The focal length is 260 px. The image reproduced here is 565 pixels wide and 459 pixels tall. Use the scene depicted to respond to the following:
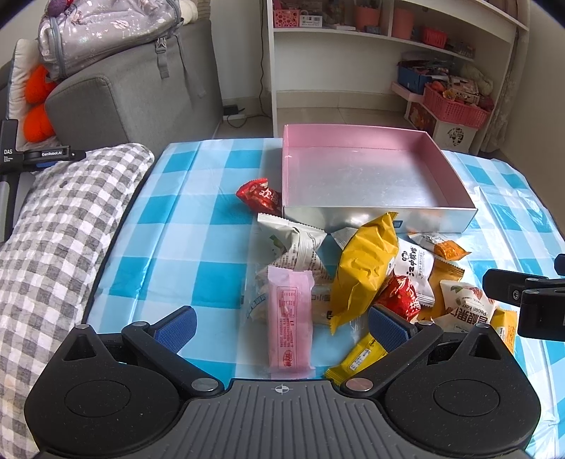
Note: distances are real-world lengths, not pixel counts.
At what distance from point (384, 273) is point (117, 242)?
0.328 meters

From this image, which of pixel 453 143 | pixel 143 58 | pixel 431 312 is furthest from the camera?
pixel 453 143

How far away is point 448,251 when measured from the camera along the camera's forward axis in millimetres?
260

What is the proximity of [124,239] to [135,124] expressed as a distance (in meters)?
0.250

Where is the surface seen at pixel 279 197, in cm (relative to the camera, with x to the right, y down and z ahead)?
(-0.5, -5.7, 32.4)

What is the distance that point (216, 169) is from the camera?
1.291ft

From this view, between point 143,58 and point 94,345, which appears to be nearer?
point 94,345

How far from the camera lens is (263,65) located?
38.95 inches

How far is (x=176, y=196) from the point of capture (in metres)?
0.362

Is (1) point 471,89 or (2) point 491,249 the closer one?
(2) point 491,249

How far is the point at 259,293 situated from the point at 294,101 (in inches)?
48.09

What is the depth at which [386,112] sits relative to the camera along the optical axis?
1.228 meters

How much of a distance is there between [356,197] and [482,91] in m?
1.040

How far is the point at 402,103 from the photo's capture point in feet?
3.902

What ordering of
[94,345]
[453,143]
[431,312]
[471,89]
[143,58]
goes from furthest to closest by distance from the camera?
[453,143]
[471,89]
[143,58]
[431,312]
[94,345]

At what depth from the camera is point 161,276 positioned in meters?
0.280

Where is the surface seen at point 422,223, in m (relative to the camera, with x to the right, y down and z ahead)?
(0.173, -0.026, 0.294)

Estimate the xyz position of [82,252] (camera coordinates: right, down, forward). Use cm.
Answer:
(-24.2, 1.1, 25.1)

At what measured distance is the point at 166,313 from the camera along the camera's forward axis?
0.253 m

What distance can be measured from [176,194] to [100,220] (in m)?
0.120

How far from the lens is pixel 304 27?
0.789 m

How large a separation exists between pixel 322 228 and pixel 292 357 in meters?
0.156
